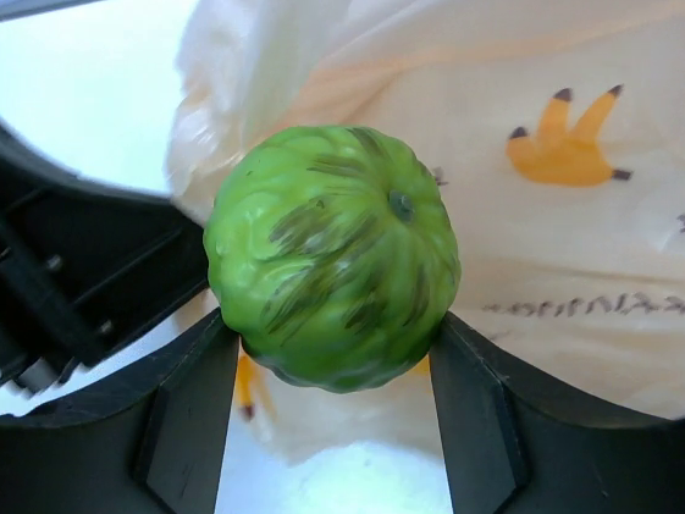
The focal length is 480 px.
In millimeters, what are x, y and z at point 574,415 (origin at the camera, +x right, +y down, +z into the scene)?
(33, 22, 68)

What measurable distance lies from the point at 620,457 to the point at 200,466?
0.087m

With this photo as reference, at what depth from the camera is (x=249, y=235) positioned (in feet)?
0.374

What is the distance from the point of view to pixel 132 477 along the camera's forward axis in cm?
7.2

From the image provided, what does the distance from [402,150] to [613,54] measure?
177 mm

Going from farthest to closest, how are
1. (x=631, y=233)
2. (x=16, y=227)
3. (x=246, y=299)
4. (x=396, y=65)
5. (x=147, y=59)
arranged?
(x=147, y=59)
(x=396, y=65)
(x=631, y=233)
(x=16, y=227)
(x=246, y=299)

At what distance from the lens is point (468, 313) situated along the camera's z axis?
0.241m

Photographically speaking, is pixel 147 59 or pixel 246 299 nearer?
pixel 246 299

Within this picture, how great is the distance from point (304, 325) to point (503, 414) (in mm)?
47

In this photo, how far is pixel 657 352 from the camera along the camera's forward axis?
0.667 ft

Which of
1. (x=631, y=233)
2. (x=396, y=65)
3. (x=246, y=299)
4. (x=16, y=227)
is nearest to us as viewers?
(x=246, y=299)

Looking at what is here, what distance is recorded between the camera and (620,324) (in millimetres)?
211

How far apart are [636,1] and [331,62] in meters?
0.170

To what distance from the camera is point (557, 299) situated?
0.736 feet

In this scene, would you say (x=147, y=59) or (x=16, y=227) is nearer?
(x=16, y=227)

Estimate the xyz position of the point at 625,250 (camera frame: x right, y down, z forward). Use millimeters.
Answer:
(127, -3, 216)

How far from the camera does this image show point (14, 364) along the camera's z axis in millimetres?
153

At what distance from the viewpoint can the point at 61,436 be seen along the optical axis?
0.054m

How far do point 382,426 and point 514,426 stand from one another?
0.587 ft

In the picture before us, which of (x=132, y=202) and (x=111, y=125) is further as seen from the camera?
(x=111, y=125)

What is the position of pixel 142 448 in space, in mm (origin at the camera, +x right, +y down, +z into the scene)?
(-32, 30, 75)

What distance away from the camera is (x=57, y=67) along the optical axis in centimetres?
45.6
